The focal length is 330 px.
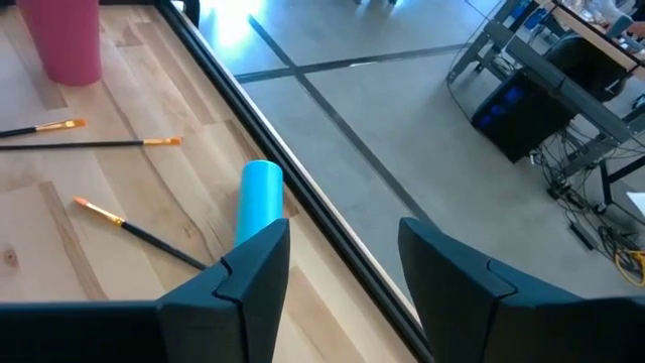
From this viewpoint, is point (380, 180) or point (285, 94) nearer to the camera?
point (380, 180)

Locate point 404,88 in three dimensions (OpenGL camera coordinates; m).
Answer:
(0.615, 0.666, -2.416)

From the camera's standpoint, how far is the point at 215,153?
1.390 ft

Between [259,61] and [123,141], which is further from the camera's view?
[259,61]

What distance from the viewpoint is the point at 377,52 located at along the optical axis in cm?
258.9

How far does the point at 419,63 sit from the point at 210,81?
2.595 metres

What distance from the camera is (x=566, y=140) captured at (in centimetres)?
242.7

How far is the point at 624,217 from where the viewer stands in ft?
7.762

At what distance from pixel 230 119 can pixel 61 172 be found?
20.7 cm

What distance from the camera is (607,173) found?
2.406 meters

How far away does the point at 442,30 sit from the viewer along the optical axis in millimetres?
3357

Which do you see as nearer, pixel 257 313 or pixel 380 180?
pixel 257 313

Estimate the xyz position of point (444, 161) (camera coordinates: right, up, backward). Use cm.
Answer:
(78.0, 10.6, -206.6)

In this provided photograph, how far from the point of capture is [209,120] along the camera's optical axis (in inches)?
17.80

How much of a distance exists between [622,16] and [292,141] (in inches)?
87.22

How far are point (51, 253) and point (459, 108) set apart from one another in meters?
2.665

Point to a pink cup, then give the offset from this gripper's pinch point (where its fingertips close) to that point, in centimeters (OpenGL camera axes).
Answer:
(66,41), offset (-29.3, 17.0, -25.0)

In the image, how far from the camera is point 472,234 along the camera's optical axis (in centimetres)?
176.7

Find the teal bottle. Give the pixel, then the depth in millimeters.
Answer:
(260, 197), 356 millimeters
